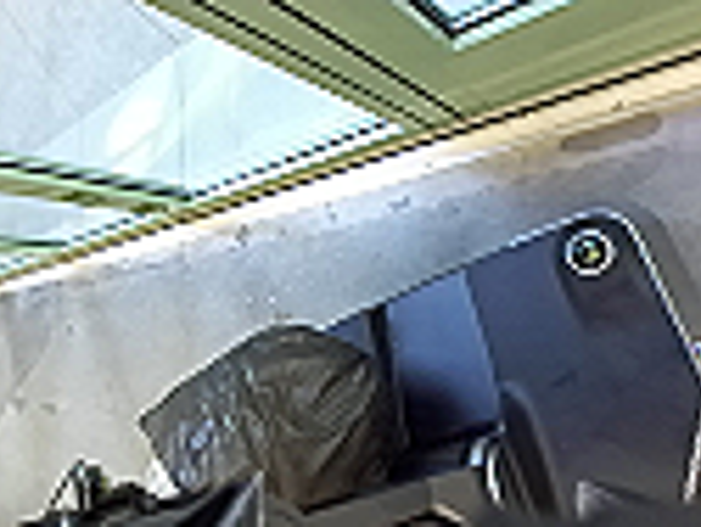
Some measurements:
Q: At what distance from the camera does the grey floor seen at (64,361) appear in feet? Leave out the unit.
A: 7.3
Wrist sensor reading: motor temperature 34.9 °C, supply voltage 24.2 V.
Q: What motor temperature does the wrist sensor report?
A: The wrist sensor reports a motor temperature of 34.9 °C.
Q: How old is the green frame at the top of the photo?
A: The age of the green frame cannot be determined from the photo.
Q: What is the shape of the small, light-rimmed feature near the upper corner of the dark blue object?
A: Round
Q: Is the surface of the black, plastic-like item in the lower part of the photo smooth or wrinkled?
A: Wrinkled
